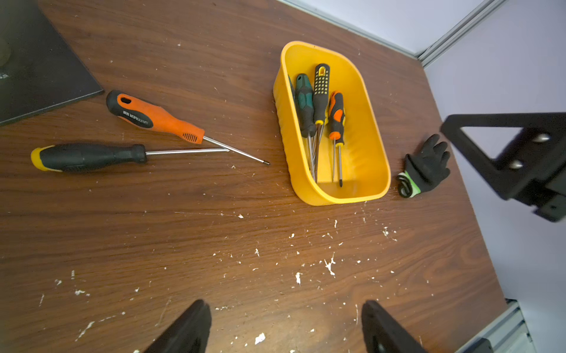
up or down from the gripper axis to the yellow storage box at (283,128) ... up
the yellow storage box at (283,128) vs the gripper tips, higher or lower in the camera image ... higher
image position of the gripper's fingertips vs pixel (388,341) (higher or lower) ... higher
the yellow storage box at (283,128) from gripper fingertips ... 25.2 cm
